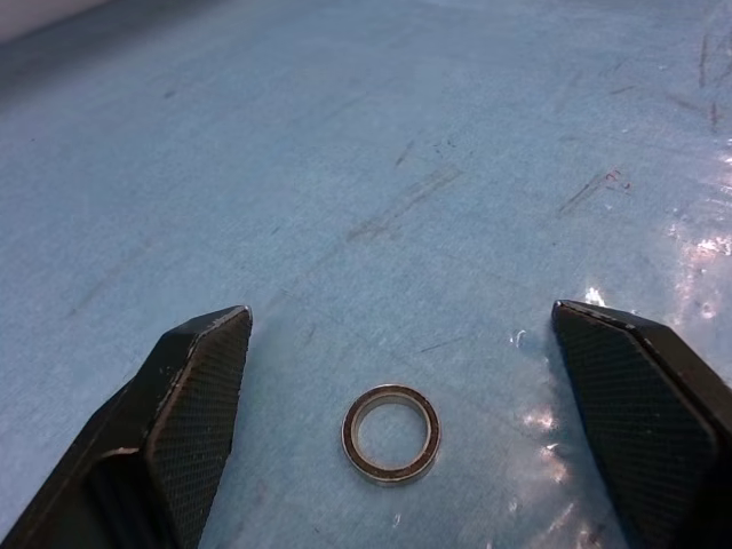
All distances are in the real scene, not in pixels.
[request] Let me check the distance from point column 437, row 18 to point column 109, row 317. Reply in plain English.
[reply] A string stretched from point column 437, row 18 to point column 109, row 317 would measure 21.2 cm.
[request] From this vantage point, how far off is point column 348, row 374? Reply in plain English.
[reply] Relative to the camera, point column 348, row 374 sits at a depth of 10.9 cm.
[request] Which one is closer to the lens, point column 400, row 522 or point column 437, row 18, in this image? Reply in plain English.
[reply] In this photo, of point column 400, row 522 and point column 437, row 18, the one closer to the camera is point column 400, row 522.
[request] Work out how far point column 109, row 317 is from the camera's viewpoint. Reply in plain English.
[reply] Point column 109, row 317 sits 13.3 cm from the camera.
